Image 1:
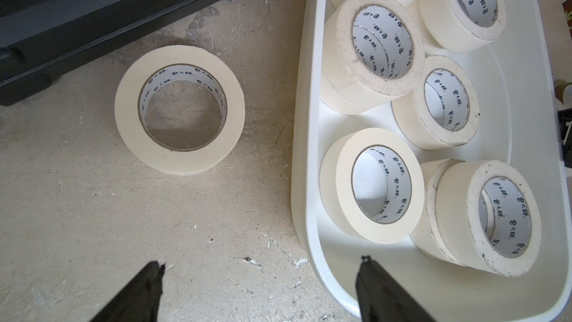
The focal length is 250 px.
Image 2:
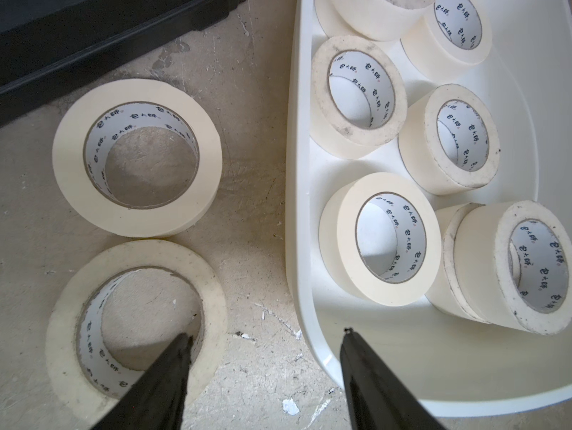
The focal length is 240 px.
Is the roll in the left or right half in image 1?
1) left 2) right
1) left
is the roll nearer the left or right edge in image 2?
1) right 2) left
1) right
